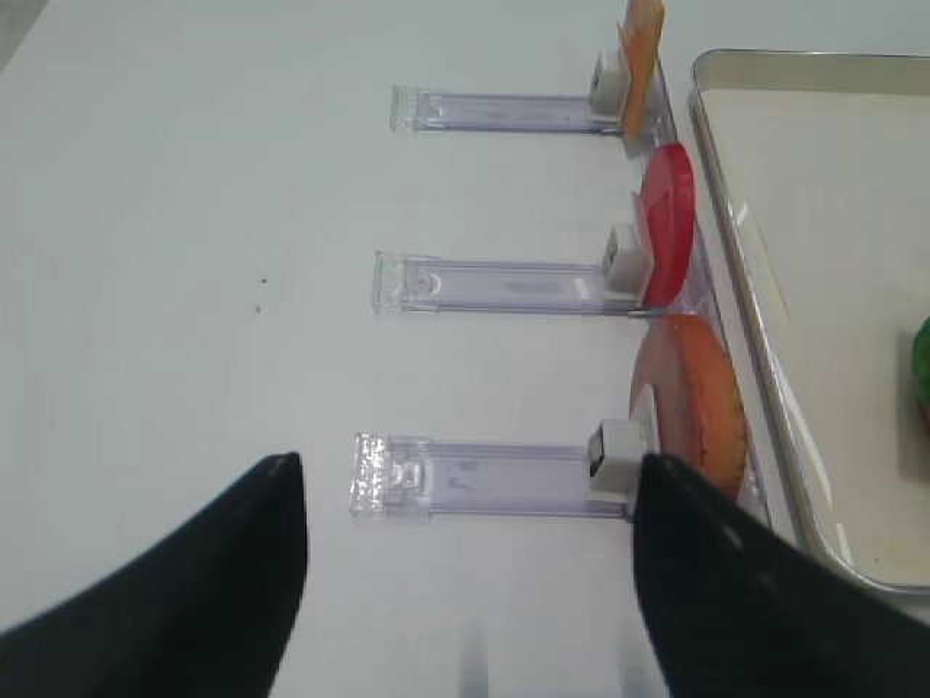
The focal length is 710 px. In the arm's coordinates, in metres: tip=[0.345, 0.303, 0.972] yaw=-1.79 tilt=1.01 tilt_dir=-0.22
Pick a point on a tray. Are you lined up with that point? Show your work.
Tray: at (815, 141)
Going straight down, the gripper lands at: (473, 690)
Error right in the picture ≈ 0.232 m
Error up in the picture ≈ 0.321 m
Picture right, in the arm's axes = (cos(yaw), sin(yaw)) = (cos(-1.79), sin(-1.79)) = (-0.217, -0.976)
Picture up, in the arm's axes = (-sin(yaw), cos(yaw)) = (0.976, -0.217)
Move = error right * picture right + error up * picture up = 0.232 * (-0.217, -0.976) + 0.321 * (0.976, -0.217) = (0.263, -0.296) m
New position = tip + move = (0.345, 0.303) + (0.263, -0.296) = (0.608, 0.007) m
Distance to move = sqrt(0.263^2 + (-0.296)^2) = 0.396 m
Lined up (within 0.02 m)? 0.396 >= 0.02, so no
